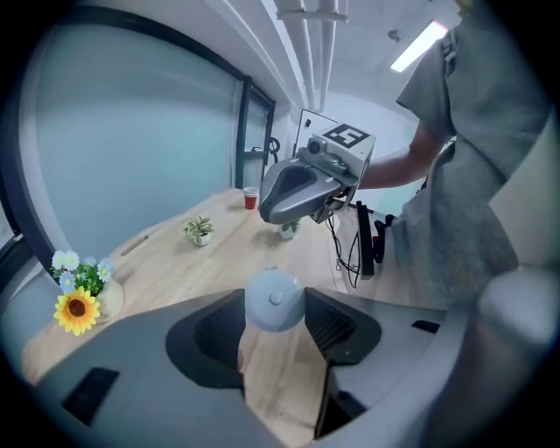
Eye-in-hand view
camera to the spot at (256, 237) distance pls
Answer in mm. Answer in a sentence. From the viewpoint of this photo, the spot at (256, 237) is 480 mm away.
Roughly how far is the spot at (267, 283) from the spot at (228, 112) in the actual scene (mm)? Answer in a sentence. The vector from the spot at (267, 283) to the spot at (228, 112) has a length of 1475 mm.
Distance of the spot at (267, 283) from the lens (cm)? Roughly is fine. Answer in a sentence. The camera sees the spot at (267, 283) at a depth of 10 cm.
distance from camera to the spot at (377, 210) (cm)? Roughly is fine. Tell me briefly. The spot at (377, 210) sits 256 cm from the camera.
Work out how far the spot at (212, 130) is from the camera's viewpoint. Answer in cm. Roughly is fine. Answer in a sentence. The camera sees the spot at (212, 130) at a depth of 90 cm.
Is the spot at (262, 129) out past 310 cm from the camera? Nope.
